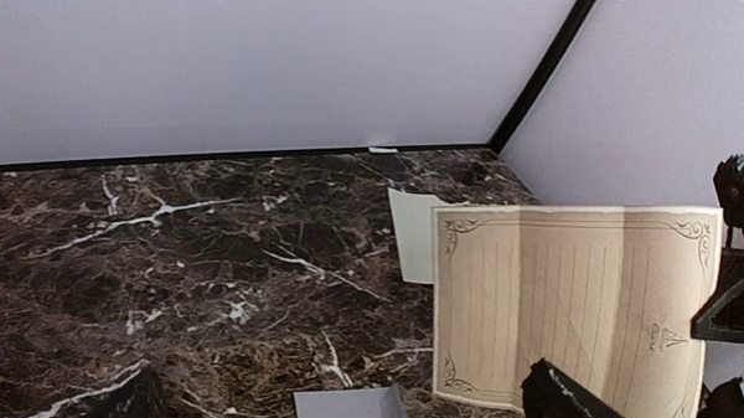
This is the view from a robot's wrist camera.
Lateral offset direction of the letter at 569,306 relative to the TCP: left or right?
right
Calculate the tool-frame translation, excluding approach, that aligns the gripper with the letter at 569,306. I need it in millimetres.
right: 155 mm, down: 98 mm
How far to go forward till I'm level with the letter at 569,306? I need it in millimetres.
128 mm
